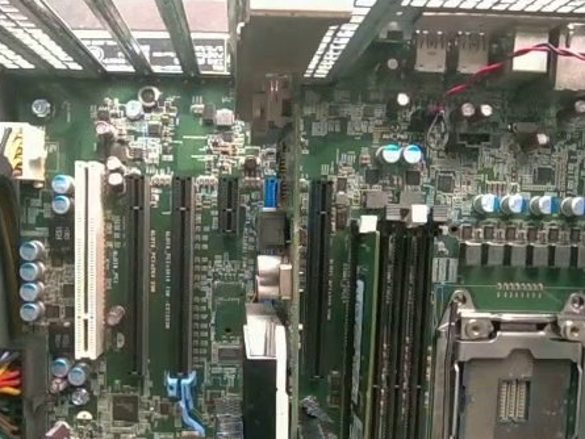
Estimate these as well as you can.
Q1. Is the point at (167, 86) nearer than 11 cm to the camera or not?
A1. No

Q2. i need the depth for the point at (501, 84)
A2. 23.8 cm

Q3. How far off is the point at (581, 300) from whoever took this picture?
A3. 25.2 cm

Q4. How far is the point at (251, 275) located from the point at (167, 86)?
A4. 9.3 cm

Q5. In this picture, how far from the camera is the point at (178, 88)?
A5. 23.3 cm

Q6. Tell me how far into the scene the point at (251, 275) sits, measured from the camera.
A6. 23.6 cm

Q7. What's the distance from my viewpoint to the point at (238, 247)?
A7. 23.5 cm

